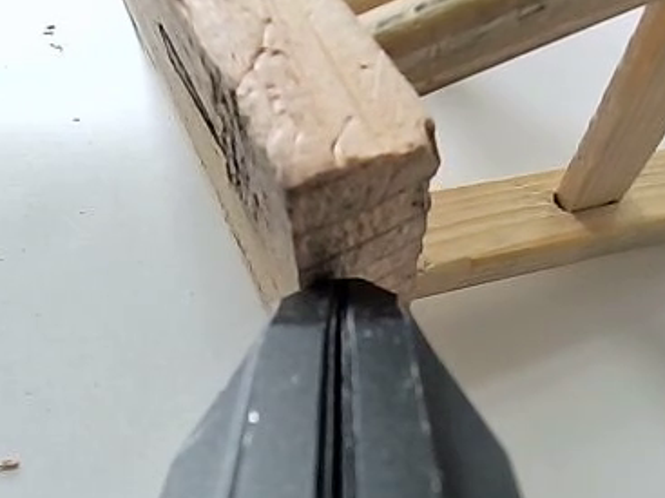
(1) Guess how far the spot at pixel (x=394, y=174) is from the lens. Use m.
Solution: 0.08 meters
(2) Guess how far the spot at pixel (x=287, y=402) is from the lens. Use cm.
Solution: 7 centimeters
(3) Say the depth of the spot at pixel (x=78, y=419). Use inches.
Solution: 7 inches
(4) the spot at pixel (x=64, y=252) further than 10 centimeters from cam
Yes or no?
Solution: yes
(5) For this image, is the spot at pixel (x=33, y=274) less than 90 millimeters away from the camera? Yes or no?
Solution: no
